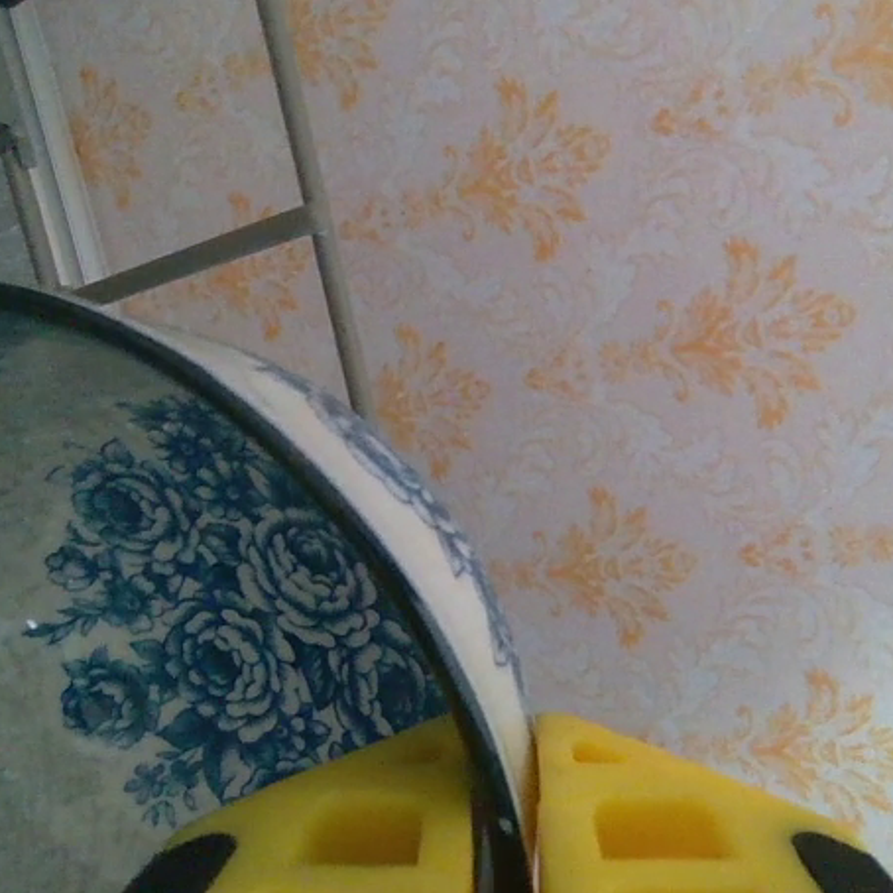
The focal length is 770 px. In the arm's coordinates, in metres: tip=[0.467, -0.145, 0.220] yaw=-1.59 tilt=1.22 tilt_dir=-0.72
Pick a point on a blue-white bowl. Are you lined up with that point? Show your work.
Blue-white bowl: at (128, 587)
Where the gripper would land if it went straight down: (87, 747)
Offset right in the picture ≈ -0.005 m, ignoring height (the point only appears right of the landing spot because of the viewpoint)
Offset up in the picture ≈ 0.026 m
Picture right, in the arm's axes = (cos(yaw), sin(yaw)) = (cos(-1.59), sin(-1.59)) = (-0.019, -1.000)
Picture up, in the arm's axes = (-sin(yaw), cos(yaw)) = (1.000, -0.019)
Move = offset right × picture right + offset up × picture up = -0.005 × (-0.019, -1.000) + 0.026 × (1.000, -0.019) = (0.026, 0.005) m
Target = tip + move = (0.467, -0.145) + (0.026, 0.005) = (0.493, -0.140) m
Distance to move = √(0.026² + 0.005²) = 0.026 m
Lined up (within 0.02 m)? 0.026 ≥ 0.02, so no
